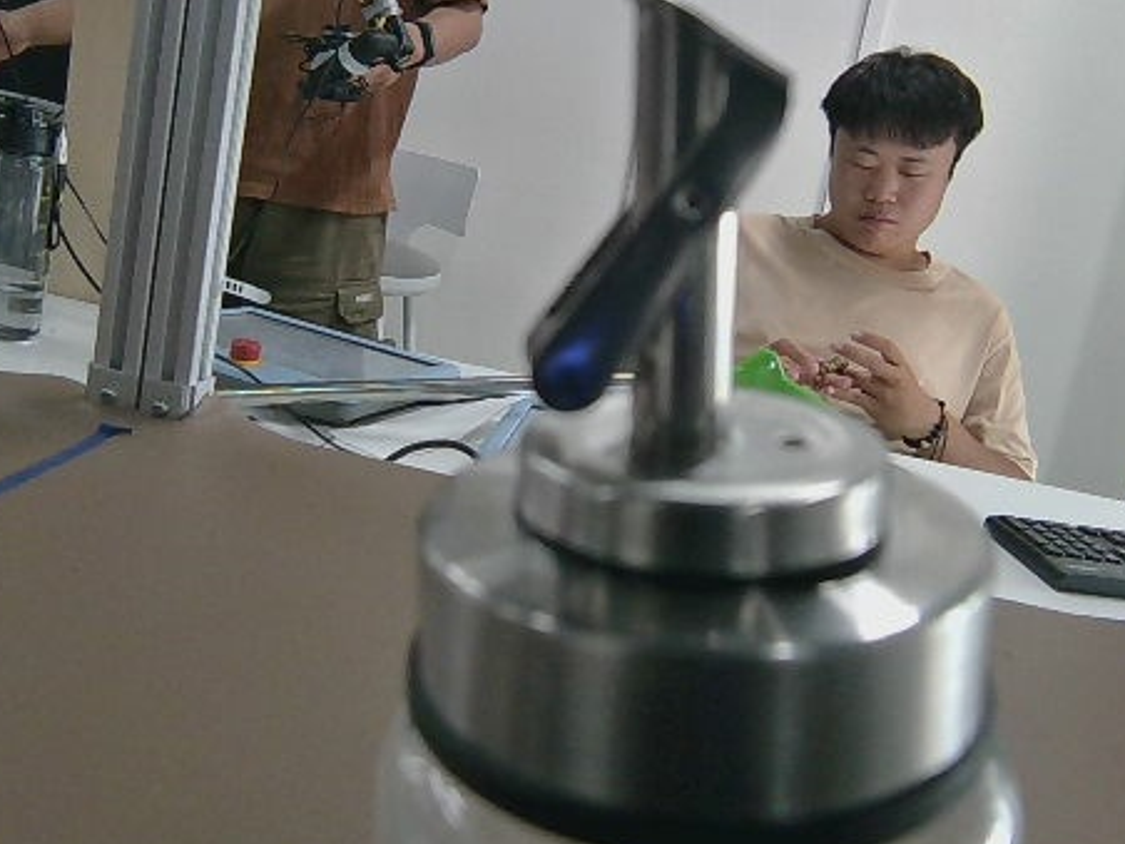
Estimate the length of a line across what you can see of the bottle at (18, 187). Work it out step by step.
Actual size ≈ 24.2 cm
Opposite edges: (8, 340), (24, 97)
Apparent size = √((24 − 8)² + (340 − 97)²) = 244 px
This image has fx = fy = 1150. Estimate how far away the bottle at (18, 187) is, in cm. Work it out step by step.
Depth = focal length × actual size / apparent size = 1150 × 24.2 / 244 = 114.1 cm
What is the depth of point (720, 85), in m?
0.213
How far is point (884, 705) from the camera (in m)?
0.199
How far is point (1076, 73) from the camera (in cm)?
240.1
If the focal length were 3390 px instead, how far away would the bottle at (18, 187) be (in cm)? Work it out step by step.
Depth = focal length × actual size / apparent size = 3390 × 24.2 / 244 = 336.2 cm
